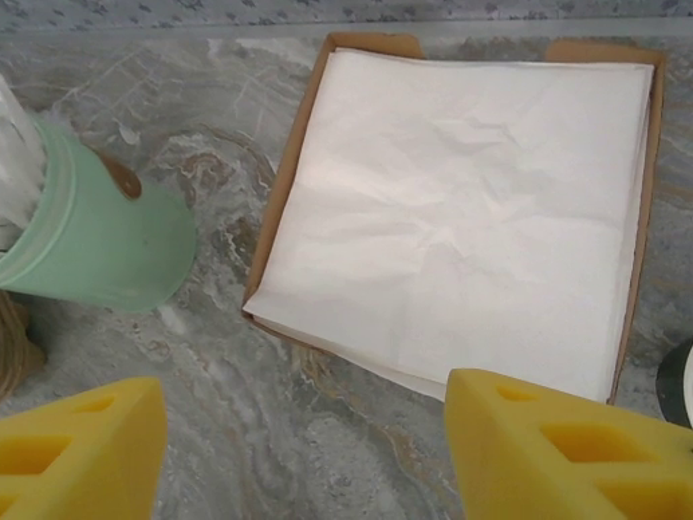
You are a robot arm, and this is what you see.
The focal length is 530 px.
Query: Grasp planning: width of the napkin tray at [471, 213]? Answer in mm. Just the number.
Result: 217
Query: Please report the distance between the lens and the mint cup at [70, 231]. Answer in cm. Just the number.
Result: 30.3
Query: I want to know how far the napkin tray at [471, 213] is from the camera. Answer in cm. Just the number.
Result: 31.4
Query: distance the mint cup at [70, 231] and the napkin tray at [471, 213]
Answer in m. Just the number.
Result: 0.237
